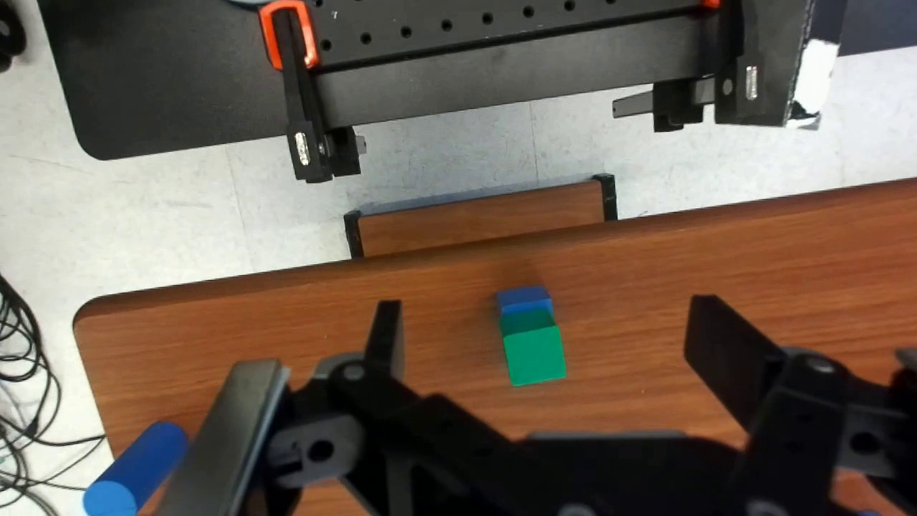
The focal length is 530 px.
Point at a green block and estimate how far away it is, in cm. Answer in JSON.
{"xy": [536, 355], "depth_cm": 27.1}
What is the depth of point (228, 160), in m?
1.089
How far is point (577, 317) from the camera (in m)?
0.334
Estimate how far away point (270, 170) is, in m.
1.093
